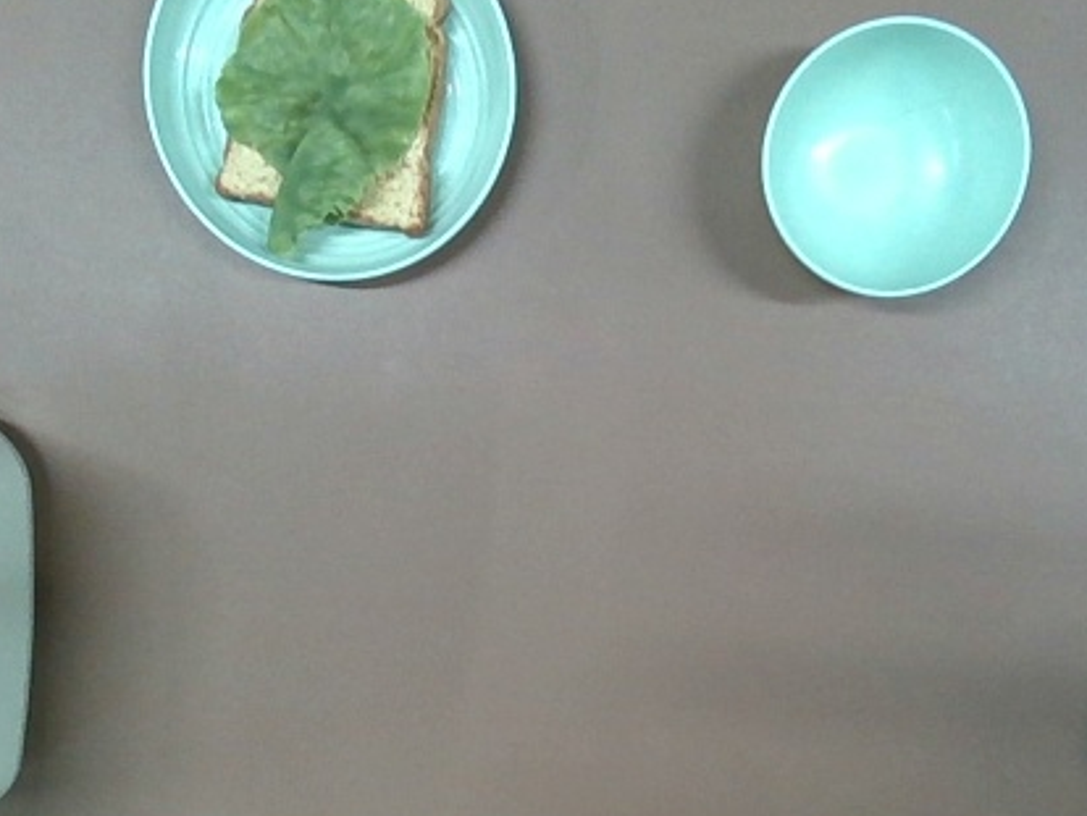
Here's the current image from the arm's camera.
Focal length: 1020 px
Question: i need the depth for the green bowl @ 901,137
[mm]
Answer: 546 mm

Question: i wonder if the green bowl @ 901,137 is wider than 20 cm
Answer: no

